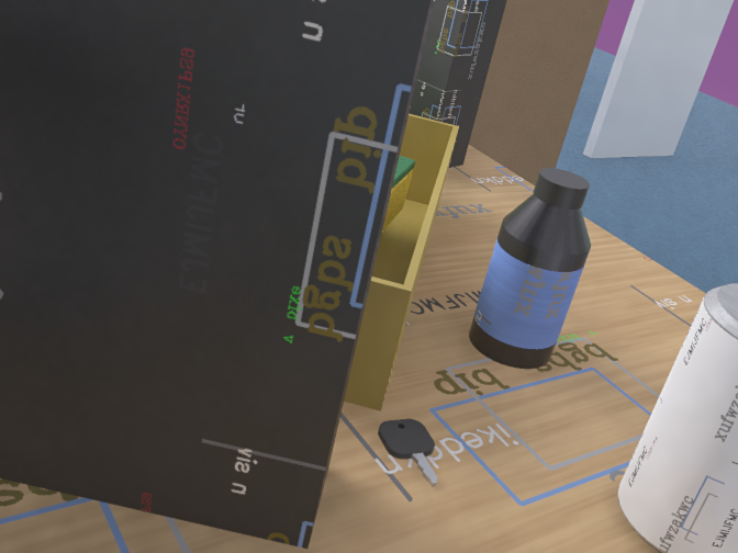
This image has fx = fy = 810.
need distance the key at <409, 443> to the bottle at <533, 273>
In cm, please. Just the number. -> 12.8
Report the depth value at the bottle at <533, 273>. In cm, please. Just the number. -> 46.7
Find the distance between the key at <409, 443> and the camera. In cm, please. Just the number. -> 40.8
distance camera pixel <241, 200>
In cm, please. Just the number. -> 27.1
